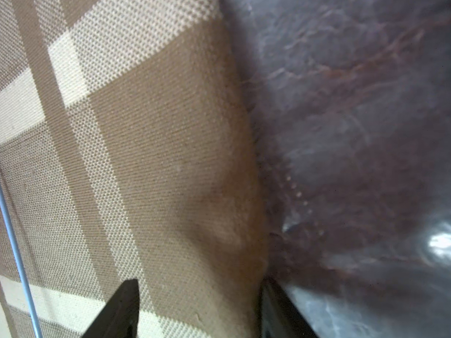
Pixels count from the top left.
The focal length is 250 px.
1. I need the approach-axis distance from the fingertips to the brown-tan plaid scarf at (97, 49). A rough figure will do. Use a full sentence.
Along the gripper's pointing direction, the brown-tan plaid scarf at (97, 49) lies ahead of the fingertips by 0.06 m.
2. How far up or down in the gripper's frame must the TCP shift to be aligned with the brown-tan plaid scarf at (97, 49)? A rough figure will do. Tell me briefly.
Go 0.08 m up.
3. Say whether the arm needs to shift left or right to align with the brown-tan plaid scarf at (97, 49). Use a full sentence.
The brown-tan plaid scarf at (97, 49) lies to the gripper's left.
